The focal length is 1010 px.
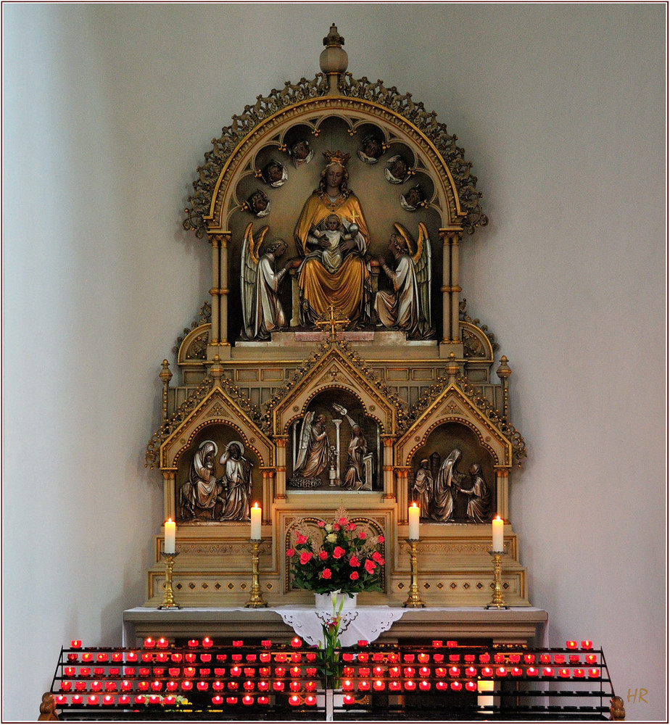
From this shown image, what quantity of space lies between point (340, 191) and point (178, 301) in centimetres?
173

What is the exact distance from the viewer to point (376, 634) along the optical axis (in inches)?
295

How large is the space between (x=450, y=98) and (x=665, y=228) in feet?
10.4

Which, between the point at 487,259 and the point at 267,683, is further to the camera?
the point at 487,259

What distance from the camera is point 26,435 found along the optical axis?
6.29 m

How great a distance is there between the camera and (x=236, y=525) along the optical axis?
8.32m

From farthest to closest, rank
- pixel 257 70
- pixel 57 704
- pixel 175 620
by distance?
pixel 257 70, pixel 175 620, pixel 57 704

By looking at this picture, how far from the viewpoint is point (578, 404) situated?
7730 mm

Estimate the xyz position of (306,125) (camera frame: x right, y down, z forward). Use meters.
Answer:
(-0.25, -2.07, 8.79)

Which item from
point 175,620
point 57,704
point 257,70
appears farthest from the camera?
point 257,70

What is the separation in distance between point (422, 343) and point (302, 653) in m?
3.39

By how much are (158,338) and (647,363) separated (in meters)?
4.22

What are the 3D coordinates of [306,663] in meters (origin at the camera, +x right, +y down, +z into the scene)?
(-0.17, 1.74, 5.83)

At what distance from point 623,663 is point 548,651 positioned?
1.12m

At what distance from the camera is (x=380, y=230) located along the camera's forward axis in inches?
355

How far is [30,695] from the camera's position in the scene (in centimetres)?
628

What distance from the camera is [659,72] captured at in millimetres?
6711

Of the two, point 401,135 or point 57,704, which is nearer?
point 57,704

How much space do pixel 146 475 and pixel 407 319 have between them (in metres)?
2.60

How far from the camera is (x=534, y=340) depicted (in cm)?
840

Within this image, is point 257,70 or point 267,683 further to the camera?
point 257,70

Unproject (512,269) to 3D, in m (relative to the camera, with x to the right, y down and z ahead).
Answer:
(1.52, -0.80, 8.66)

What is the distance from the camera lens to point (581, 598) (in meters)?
7.54
